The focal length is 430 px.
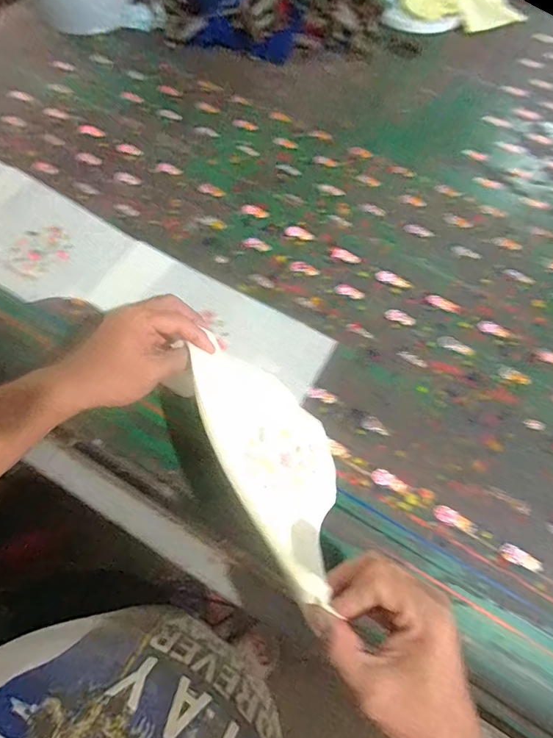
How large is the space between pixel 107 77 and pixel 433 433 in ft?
2.67

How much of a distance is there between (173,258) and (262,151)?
0.25 meters

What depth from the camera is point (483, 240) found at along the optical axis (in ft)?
2.04

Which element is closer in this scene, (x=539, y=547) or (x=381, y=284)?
(x=539, y=547)

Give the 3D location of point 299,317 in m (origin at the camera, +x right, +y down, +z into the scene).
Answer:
(0.030, -0.068, 0.558)

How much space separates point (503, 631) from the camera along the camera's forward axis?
1.368ft

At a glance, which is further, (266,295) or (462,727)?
(266,295)

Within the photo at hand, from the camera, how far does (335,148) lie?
0.71 meters

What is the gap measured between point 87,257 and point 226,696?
52.5 centimetres

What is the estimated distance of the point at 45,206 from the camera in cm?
62.6

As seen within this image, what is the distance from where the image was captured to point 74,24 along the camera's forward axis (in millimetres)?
811

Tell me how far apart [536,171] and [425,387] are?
45.4 cm

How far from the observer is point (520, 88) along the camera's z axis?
31.23 inches

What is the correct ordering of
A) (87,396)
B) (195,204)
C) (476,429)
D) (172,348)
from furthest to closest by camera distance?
(195,204)
(476,429)
(172,348)
(87,396)

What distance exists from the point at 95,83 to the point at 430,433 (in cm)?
81.0

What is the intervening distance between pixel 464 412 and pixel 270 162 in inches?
18.91

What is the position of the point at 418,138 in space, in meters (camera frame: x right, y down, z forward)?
(0.249, -0.402, 0.738)

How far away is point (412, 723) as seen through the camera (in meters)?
0.27

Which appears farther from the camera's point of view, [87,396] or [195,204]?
[195,204]

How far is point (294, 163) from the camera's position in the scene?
2.253ft

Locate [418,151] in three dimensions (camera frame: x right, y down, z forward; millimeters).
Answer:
(247, -377, 733)

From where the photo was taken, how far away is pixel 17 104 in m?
0.74

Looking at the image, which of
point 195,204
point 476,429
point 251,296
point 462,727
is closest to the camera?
point 462,727
